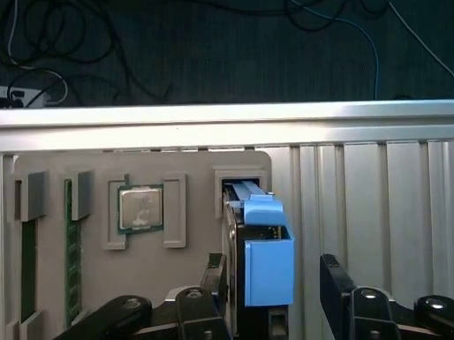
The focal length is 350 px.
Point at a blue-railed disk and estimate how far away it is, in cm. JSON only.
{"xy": [265, 270], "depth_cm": 14.1}
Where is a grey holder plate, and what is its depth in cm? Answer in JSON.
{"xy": [200, 217], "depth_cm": 28.8}
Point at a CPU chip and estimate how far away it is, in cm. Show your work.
Pixel: (140, 210)
Edge pixels: (140, 185), (140, 230)
Size in the image = 230 - 185 = 45 px
True size: about 3.6 cm
Distance = focal length * true size / size in the image = 350 * 3.6 / 45 = 28.0 cm
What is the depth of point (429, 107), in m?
0.317
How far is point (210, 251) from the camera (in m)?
0.288
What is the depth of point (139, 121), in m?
0.296
